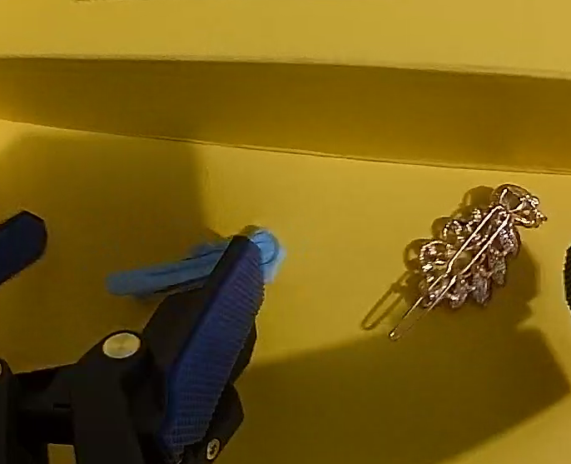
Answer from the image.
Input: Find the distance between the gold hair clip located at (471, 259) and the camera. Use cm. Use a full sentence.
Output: In this image, the depth of the gold hair clip located at (471, 259) is roughly 12.9 centimetres.
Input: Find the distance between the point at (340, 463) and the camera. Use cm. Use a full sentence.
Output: In this image, the depth of the point at (340, 463) is roughly 13.6 centimetres.
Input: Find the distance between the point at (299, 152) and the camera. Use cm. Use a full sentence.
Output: In this image, the depth of the point at (299, 152) is roughly 15.7 centimetres.
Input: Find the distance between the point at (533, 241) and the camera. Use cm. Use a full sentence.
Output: In this image, the depth of the point at (533, 241) is roughly 12.8 centimetres.
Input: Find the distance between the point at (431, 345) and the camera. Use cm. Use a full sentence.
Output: In this image, the depth of the point at (431, 345) is roughly 13.3 centimetres.
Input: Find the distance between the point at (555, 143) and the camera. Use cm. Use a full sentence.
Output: In this image, the depth of the point at (555, 143) is roughly 11.2 centimetres.
